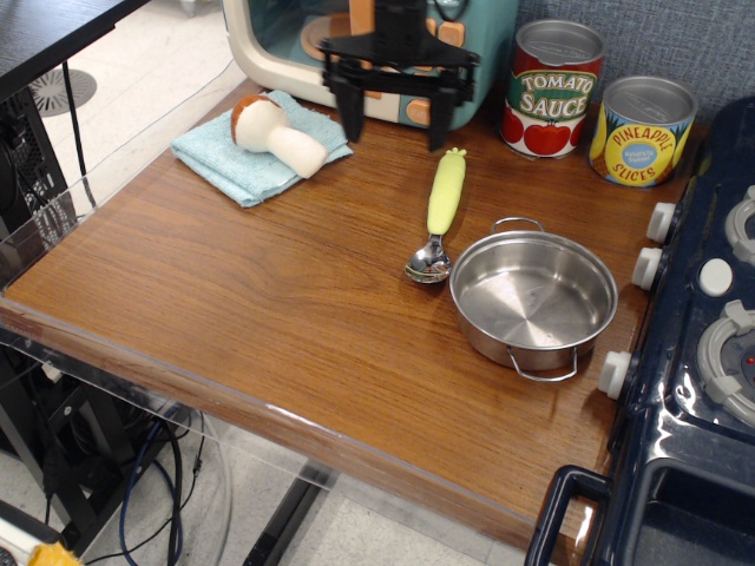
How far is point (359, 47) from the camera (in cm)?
45.8
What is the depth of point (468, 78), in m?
0.456
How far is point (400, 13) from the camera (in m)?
0.423
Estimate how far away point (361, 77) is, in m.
0.467
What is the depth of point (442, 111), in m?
0.463
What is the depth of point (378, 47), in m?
0.442
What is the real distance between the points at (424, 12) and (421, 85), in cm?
4.4
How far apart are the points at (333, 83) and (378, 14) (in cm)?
5.7
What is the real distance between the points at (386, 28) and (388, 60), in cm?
2.1
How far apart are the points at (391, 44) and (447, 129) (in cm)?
6.9
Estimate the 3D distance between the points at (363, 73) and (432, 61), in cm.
4.9
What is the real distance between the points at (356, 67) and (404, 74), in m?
0.032
